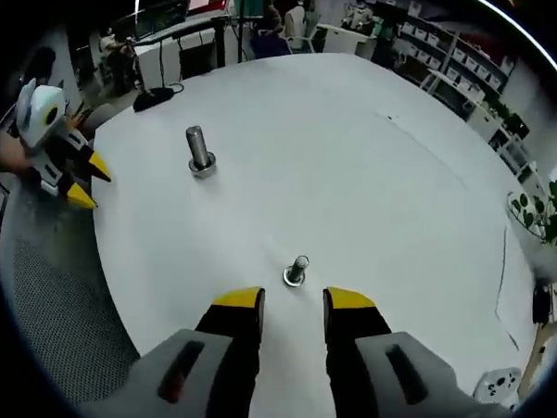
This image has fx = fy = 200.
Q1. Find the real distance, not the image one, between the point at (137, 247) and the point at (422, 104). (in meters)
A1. About 0.854 meters apart.

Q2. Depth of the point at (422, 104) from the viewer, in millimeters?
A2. Close to 484 millimeters.

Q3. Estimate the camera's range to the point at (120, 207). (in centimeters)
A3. Close to 21.1 centimeters.

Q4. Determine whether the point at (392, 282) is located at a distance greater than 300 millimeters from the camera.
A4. nope

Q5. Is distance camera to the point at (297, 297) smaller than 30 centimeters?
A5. yep

